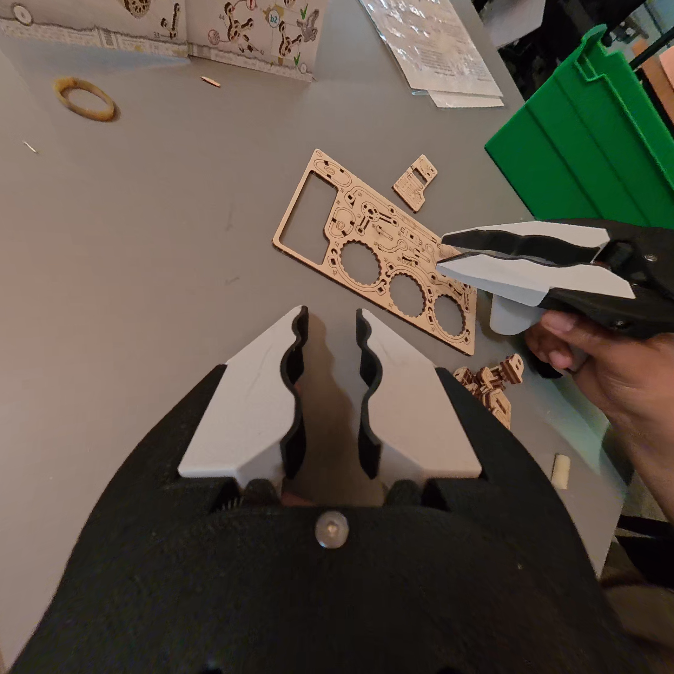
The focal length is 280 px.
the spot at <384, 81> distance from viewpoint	26.5 centimetres
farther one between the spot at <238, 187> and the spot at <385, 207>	The spot at <385, 207>
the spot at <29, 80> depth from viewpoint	12.4 centimetres
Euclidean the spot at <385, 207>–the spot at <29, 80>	19.5 centimetres
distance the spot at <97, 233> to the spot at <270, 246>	7.6 centimetres
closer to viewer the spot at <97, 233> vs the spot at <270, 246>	The spot at <97, 233>
